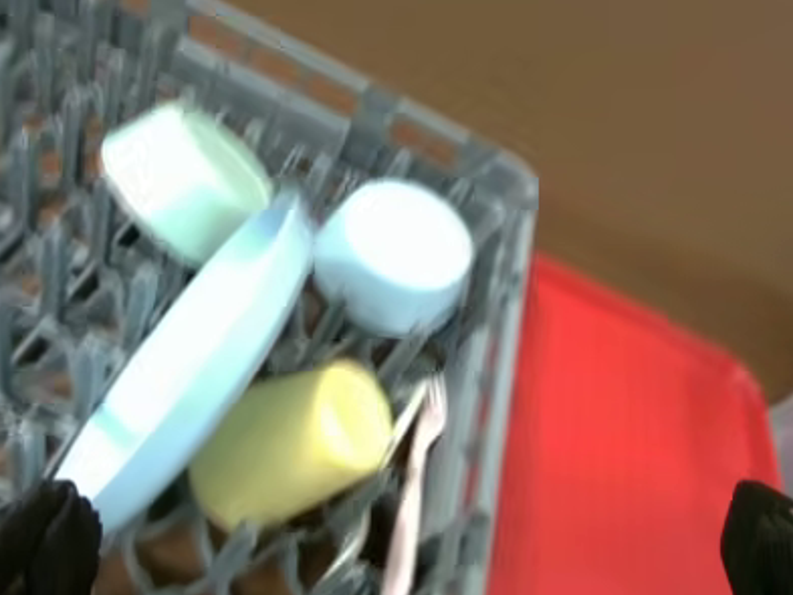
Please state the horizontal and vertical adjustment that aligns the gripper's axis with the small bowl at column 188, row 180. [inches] To line the gripper up with the small bowl at column 188, row 180 in its own frame, it should move 5.1 in to the left and 1.6 in down.
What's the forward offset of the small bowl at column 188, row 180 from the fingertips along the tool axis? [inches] Depth-wise, along the approach, the small bowl at column 188, row 180 lies in front of the fingers by 11.7 in.
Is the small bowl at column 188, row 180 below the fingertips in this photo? No.
